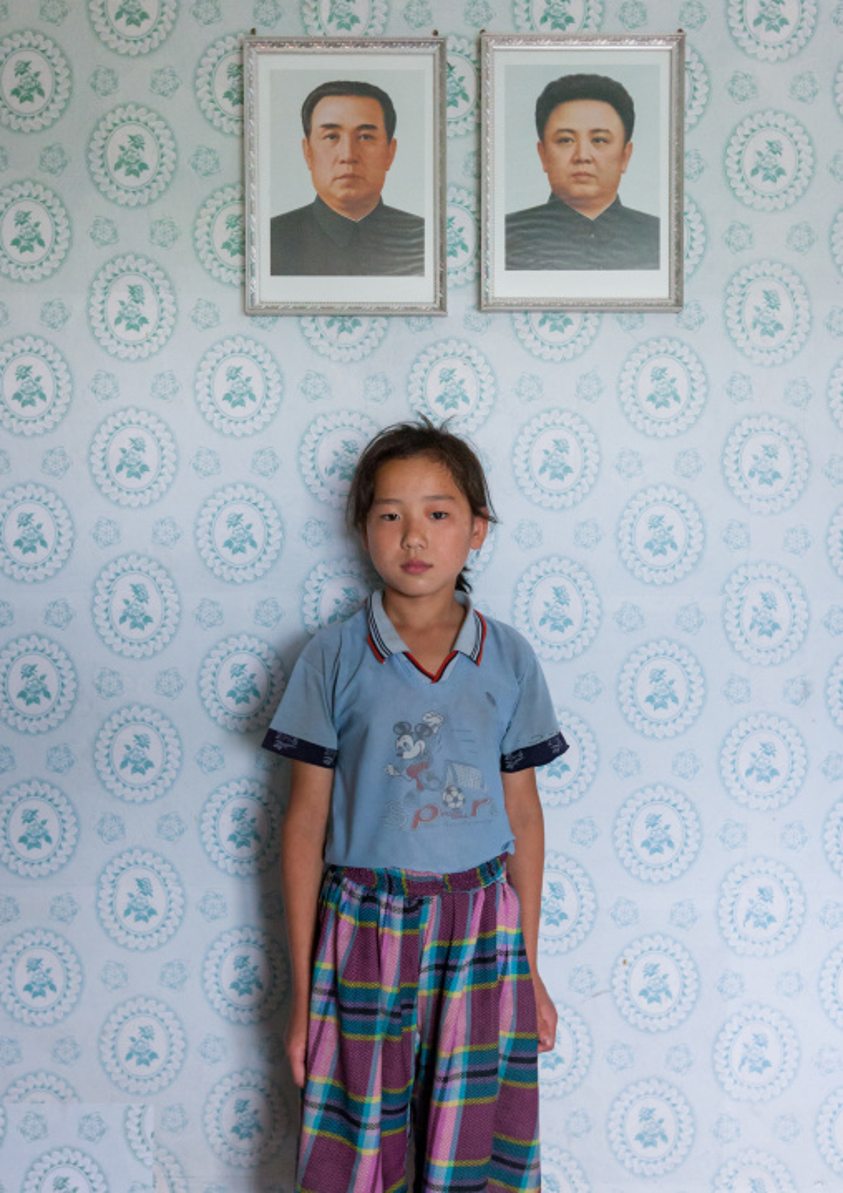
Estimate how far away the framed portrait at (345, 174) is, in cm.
120.1
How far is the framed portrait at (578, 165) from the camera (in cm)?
120.5
